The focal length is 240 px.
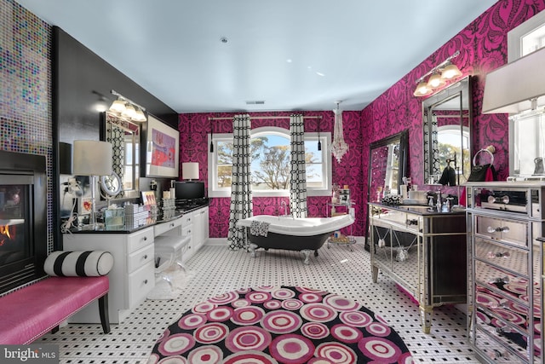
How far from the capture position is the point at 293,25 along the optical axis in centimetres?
229

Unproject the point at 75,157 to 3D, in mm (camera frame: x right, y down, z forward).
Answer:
(-1851, -232, 2287)

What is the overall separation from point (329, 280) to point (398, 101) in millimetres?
2773

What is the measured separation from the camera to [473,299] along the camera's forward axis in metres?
1.78

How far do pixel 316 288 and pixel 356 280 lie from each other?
1.99ft

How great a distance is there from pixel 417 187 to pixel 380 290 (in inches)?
55.0

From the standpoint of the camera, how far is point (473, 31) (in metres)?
2.24

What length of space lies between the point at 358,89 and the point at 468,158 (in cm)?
204

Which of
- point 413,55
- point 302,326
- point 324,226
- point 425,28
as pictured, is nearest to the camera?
point 302,326

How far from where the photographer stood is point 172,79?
11.4 feet

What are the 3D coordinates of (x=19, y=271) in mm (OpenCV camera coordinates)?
(-2032, 717, 1953)

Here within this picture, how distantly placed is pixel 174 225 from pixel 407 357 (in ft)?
9.28

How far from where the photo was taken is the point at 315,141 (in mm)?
5145

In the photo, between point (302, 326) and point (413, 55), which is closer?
point (302, 326)

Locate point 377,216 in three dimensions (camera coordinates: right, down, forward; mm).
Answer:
(1274, 423, 2949)

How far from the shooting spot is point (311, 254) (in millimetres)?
4242

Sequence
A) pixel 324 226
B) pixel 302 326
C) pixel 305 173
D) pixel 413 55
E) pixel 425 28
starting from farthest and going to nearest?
pixel 305 173 → pixel 324 226 → pixel 413 55 → pixel 425 28 → pixel 302 326

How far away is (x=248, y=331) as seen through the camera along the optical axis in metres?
1.54

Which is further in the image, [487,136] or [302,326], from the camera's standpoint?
[487,136]

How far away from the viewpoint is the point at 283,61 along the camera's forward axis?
296 centimetres

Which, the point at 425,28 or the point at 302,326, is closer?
the point at 302,326

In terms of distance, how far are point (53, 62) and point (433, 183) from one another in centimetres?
413

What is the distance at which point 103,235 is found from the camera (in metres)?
2.24
